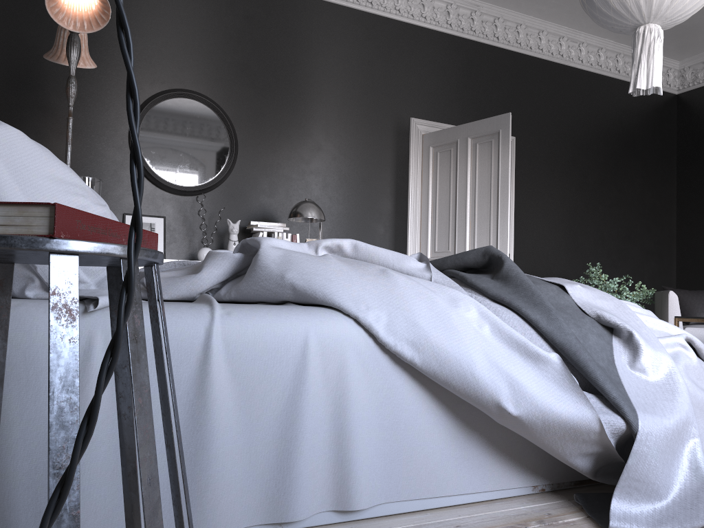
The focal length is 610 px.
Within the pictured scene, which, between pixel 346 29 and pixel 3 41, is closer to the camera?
pixel 3 41

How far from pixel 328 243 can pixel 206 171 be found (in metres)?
3.55

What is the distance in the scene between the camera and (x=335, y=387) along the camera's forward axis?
164 centimetres

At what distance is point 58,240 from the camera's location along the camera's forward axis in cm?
79

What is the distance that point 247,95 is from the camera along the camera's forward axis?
5556mm

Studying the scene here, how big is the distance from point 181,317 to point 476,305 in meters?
0.86

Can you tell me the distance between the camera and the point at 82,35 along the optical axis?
12.7 ft

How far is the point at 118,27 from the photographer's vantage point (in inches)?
11.8

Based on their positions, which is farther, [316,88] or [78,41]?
[316,88]

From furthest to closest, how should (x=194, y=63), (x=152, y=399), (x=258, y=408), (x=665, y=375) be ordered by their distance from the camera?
(x=194, y=63), (x=665, y=375), (x=258, y=408), (x=152, y=399)

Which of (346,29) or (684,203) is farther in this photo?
(684,203)

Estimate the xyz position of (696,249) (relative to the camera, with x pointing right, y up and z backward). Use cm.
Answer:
(445, 35, -788)

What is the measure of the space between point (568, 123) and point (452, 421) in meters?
6.40

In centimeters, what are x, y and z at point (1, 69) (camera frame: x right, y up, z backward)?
(-270, 159, -469)

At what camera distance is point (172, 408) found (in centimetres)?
145

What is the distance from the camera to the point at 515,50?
696 centimetres

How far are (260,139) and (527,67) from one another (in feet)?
11.2

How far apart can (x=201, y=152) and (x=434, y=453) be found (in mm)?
4190

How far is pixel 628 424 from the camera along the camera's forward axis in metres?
1.68

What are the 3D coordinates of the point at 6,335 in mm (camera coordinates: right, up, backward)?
(-630, -108, -1111)

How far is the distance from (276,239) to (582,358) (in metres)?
0.99

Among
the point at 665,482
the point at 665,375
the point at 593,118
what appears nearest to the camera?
the point at 665,482

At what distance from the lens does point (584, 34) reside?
7.33m
